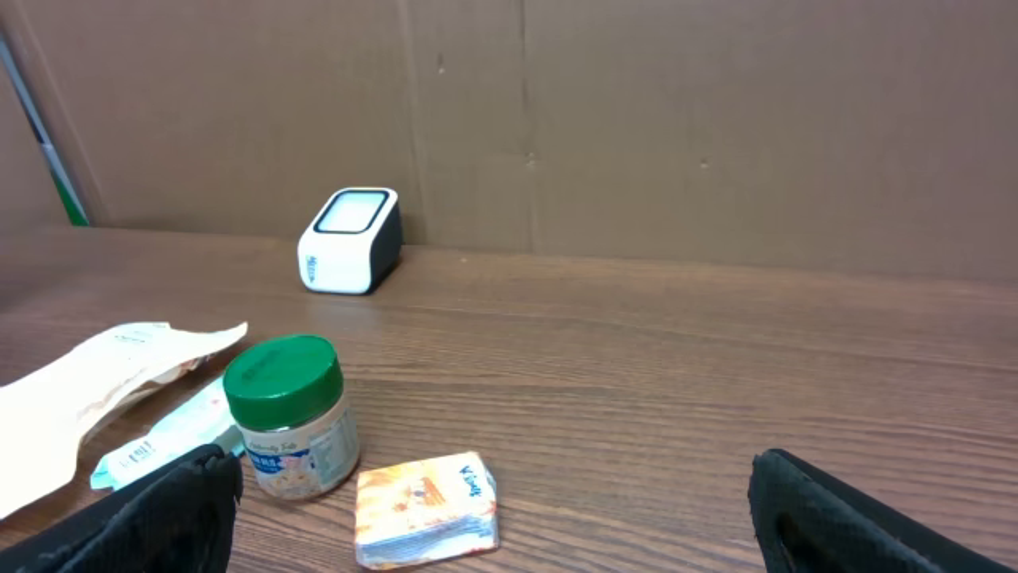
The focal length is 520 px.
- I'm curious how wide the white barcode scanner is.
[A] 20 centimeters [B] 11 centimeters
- [B]
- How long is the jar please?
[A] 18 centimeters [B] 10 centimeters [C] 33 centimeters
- [B]
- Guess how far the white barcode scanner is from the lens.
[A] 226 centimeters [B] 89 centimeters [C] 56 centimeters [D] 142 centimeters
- [C]
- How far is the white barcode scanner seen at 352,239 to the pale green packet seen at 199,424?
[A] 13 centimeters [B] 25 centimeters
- [B]
